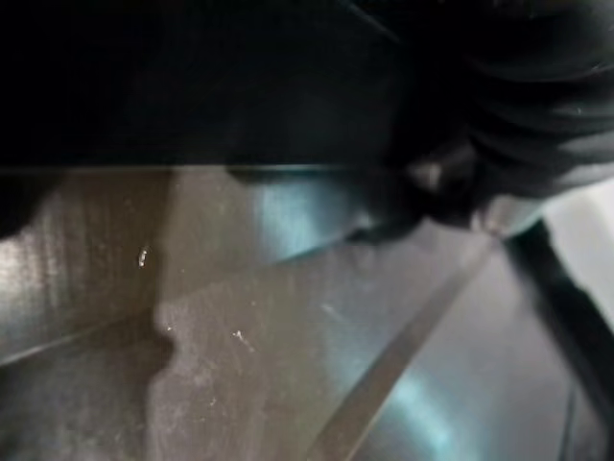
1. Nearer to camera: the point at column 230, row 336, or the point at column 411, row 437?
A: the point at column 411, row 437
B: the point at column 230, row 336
B
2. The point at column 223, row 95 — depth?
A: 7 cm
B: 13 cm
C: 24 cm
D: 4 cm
A
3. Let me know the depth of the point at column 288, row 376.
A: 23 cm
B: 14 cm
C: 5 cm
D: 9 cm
D
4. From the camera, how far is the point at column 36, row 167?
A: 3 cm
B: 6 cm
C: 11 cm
B
